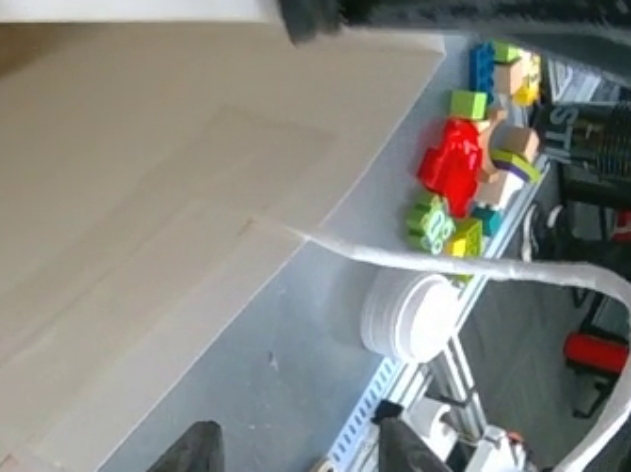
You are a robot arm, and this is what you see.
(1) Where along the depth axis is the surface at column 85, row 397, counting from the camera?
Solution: 16.4 cm.
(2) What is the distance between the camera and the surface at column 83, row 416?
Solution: 16.1 cm.
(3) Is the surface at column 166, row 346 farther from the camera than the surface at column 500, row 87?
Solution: No.
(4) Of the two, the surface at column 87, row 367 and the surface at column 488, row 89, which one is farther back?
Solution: The surface at column 488, row 89.
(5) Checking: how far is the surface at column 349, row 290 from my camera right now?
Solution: 74.0 cm.
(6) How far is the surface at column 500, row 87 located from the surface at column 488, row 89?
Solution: 2.3 cm.
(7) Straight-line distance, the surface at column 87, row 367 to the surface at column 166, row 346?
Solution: 1.7 cm.
